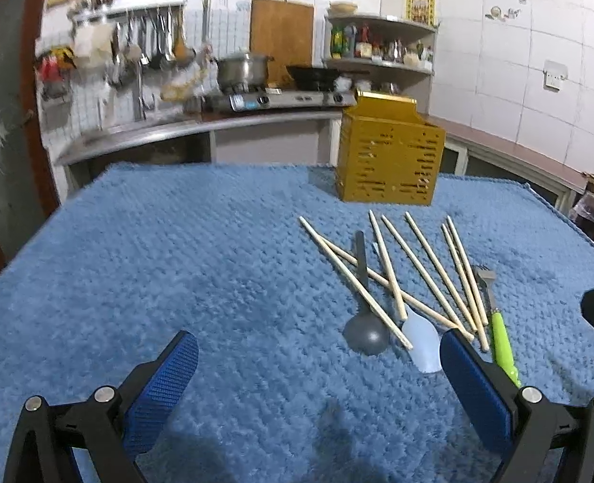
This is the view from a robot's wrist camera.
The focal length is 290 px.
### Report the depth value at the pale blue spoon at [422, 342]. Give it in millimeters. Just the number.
209

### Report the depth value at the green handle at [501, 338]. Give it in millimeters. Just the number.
203

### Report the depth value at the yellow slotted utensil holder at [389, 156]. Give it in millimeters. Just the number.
402

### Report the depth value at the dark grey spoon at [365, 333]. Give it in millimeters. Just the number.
219

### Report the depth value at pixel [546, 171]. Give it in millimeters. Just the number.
801

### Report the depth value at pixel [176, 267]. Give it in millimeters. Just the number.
289

